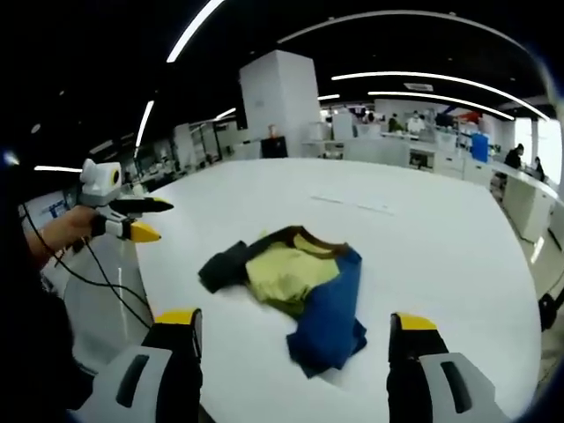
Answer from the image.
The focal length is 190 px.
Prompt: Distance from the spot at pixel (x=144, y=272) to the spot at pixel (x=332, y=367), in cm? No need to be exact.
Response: Approximately 51 cm

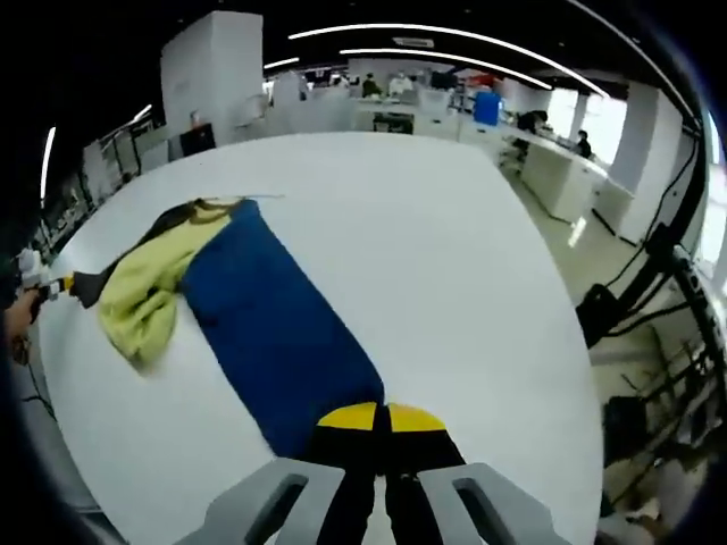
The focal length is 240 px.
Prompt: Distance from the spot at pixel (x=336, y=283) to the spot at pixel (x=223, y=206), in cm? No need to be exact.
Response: Approximately 31 cm

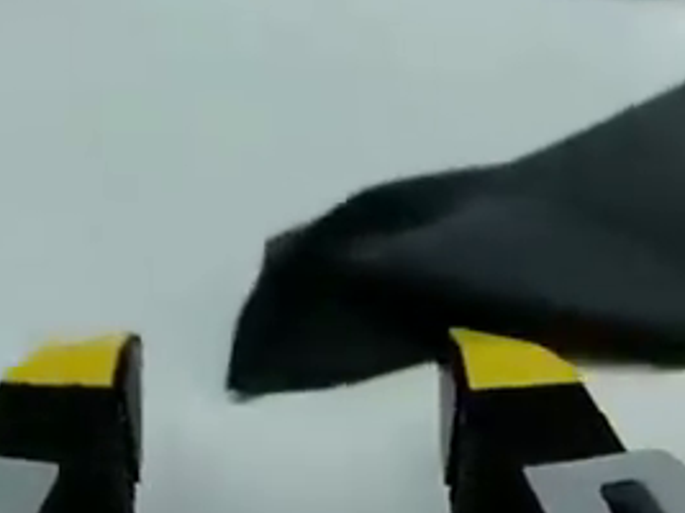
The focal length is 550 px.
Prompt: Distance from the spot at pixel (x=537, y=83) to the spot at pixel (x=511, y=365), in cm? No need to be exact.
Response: Approximately 22 cm

